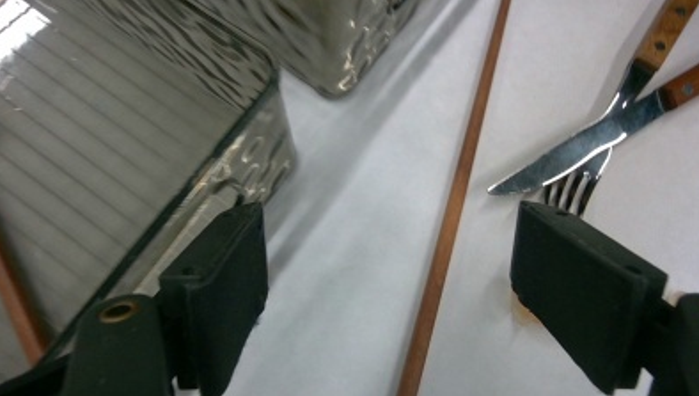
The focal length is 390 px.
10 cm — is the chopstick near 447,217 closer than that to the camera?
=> No.
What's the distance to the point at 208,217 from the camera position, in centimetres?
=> 12.0 cm.
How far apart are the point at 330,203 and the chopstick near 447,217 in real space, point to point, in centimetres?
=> 5.5 cm.
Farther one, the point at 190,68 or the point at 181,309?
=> The point at 190,68.
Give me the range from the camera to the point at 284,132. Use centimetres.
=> 14.1 cm.
